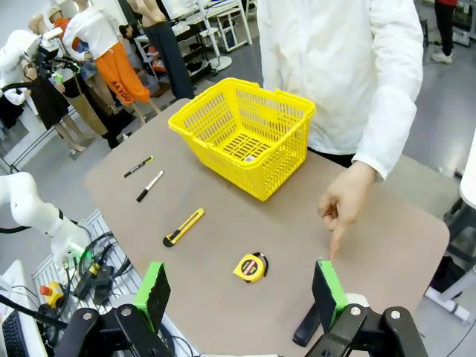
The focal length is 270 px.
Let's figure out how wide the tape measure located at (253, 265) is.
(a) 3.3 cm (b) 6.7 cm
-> (b) 6.7 cm
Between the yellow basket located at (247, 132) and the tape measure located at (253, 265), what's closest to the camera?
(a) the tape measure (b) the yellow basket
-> (a) the tape measure
